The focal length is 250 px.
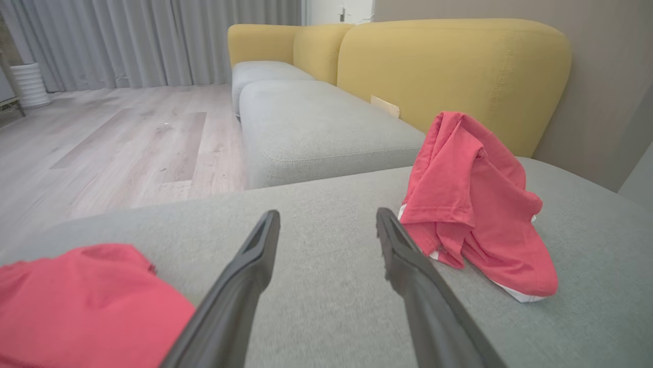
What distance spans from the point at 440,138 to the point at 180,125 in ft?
6.622

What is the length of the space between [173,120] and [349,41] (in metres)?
1.463

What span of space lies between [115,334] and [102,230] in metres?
0.221

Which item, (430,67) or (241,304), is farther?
(430,67)

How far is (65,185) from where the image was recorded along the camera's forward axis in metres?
1.089

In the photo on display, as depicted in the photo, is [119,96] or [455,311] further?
[119,96]

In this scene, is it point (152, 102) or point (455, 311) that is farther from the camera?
point (152, 102)

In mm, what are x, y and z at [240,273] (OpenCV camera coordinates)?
(-26, 24, 75)

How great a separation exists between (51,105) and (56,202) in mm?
2184

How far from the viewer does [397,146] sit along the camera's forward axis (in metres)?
0.714

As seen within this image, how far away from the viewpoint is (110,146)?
1.472 meters

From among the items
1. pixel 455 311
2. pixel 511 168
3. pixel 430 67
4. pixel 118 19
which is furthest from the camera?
pixel 118 19

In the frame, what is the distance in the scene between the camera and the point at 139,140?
156.0cm

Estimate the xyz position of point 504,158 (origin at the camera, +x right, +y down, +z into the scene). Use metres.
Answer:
(0.219, -0.045, 0.301)

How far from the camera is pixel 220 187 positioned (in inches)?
44.11

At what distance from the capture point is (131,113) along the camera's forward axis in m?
2.070

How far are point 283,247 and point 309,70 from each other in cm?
206.6

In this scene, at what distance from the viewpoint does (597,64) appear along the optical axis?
2.108 feet

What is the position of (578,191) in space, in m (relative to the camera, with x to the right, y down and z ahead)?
(0.492, -0.007, 0.464)

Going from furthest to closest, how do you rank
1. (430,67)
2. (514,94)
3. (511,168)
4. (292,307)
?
(430,67) > (514,94) > (511,168) > (292,307)

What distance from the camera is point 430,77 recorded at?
835 mm

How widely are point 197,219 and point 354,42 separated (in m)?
1.333

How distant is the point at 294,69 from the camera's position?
1988mm
